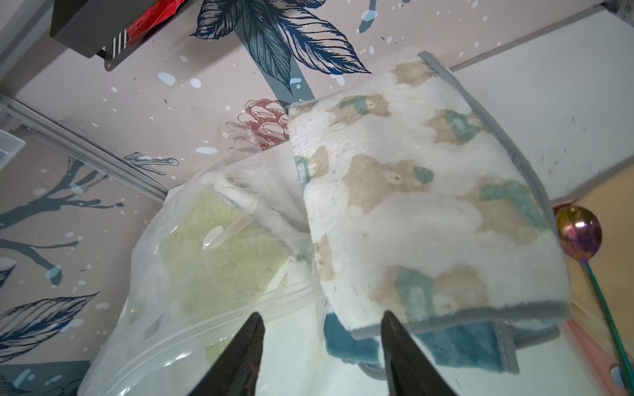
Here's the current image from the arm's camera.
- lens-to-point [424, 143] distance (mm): 246
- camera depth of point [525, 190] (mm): 182
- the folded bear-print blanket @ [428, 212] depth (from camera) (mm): 194
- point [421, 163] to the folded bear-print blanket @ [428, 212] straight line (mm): 58
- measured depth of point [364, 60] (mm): 497
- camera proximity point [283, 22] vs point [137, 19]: point [137, 19]
